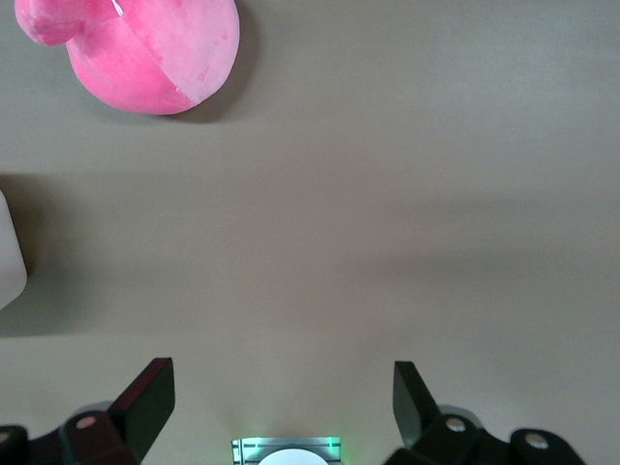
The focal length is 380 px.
Q1. how far between the spot at (391,43) and the toy at pixel (145,52)
Give it in centimeters. Roughly is fine. Use a full sentence.
A1. The real-world distance between the spot at (391,43) and the toy at pixel (145,52) is approximately 30 centimetres.

Q2. What's farther from the viewpoint: the toy at pixel (145,52) or the spot at (391,43)? Use a full sentence.
A2. As for the toy at pixel (145,52) and the spot at (391,43), the farther away is the spot at (391,43).

Q3. From the camera's point of view, which is nearer: the spot at (453,402) or the spot at (399,87)? Use a full sentence.
A3. The nearer to the camera, of the spot at (453,402) and the spot at (399,87), is the spot at (399,87).

